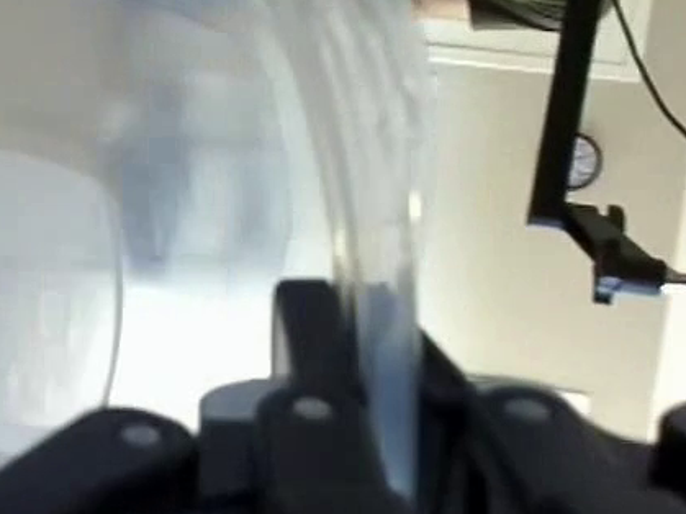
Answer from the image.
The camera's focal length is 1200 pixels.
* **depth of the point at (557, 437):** 13cm.
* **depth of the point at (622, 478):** 11cm.
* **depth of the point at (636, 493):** 11cm.
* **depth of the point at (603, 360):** 374cm.
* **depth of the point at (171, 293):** 20cm.
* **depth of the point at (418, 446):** 15cm.
